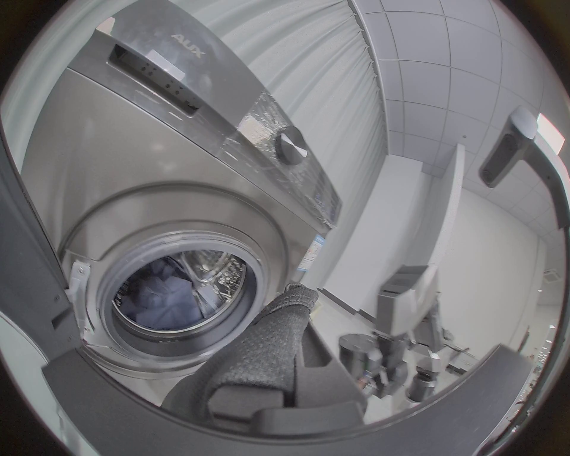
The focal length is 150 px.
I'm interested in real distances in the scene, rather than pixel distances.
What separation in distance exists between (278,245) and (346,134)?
1.41m

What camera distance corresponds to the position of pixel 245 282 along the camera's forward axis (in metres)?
0.38

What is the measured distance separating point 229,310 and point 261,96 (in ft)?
1.53

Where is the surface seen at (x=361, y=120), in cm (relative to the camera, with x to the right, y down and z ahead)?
(83.3, -116.0, 134.8)

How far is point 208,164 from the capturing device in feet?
0.51

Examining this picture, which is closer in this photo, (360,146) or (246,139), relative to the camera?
(246,139)

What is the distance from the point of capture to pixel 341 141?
1223 millimetres

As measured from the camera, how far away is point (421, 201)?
2.10m

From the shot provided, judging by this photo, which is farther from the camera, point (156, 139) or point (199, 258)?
point (199, 258)

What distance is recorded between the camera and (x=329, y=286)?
2444mm

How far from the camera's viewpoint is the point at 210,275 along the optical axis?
0.58 meters

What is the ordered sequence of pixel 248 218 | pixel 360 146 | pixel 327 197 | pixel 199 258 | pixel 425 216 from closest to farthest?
1. pixel 248 218
2. pixel 327 197
3. pixel 199 258
4. pixel 360 146
5. pixel 425 216

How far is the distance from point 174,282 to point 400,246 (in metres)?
2.80

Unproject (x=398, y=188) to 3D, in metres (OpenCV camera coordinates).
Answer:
(2.010, -0.691, 2.295)

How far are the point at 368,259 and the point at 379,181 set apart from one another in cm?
140.7

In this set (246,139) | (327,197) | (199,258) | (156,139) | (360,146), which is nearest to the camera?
(156,139)

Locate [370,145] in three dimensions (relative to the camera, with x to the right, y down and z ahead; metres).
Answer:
(1.161, -1.113, 1.753)

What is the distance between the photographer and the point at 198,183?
0.16 metres

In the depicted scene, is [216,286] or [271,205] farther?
[216,286]

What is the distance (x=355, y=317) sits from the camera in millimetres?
2041

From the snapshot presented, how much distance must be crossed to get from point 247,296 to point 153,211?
0.29 metres

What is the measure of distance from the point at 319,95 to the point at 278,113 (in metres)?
1.01

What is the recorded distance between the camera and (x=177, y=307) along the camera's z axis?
35.1 cm
